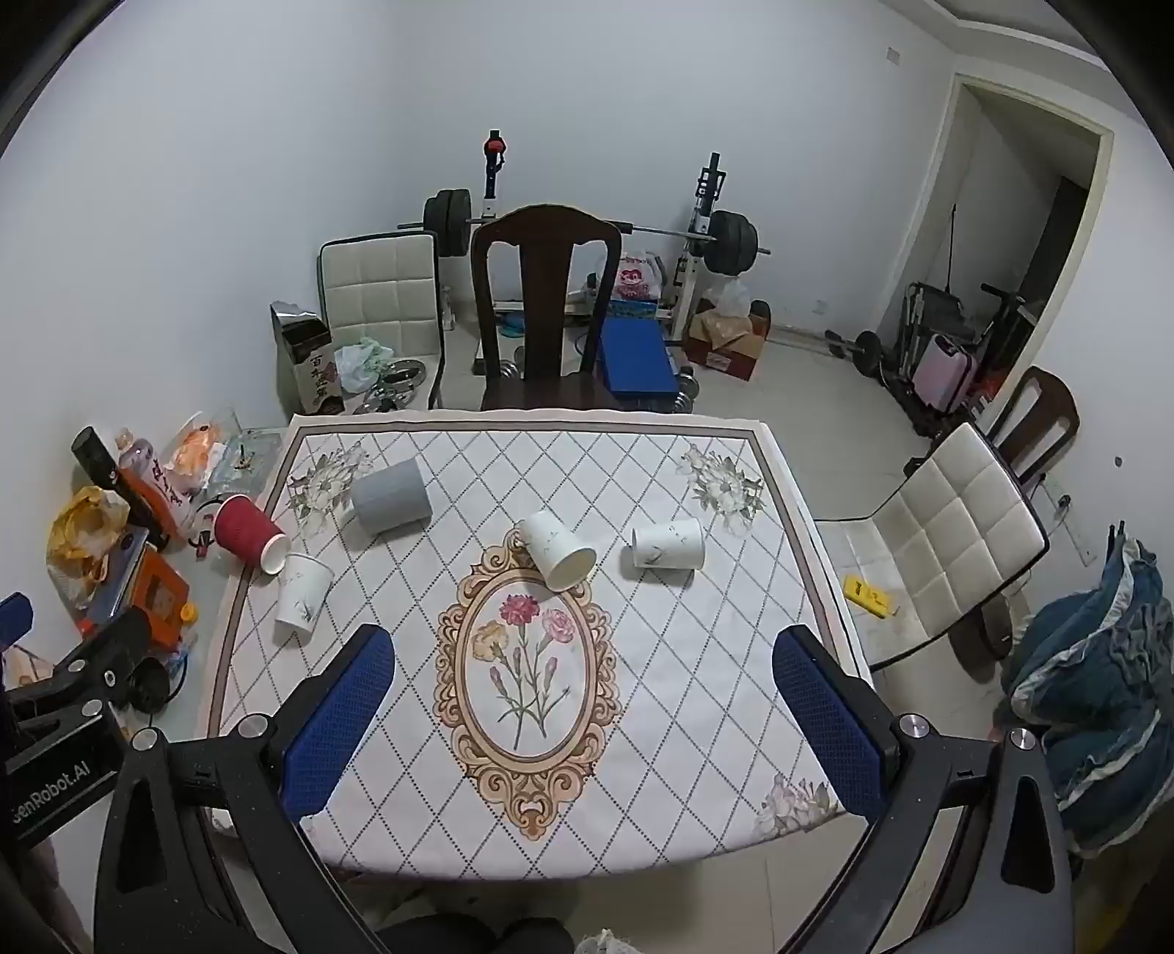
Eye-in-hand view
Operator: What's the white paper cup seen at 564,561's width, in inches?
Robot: Close to 2.4 inches.
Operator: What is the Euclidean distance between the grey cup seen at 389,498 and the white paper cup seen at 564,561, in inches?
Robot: It's about 9.7 inches.
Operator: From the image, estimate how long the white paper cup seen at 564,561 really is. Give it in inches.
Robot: Roughly 4.1 inches at its longest.
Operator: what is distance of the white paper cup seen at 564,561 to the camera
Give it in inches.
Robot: That's 21.2 inches.
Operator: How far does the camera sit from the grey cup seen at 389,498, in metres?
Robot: I'd estimate 0.562 metres.
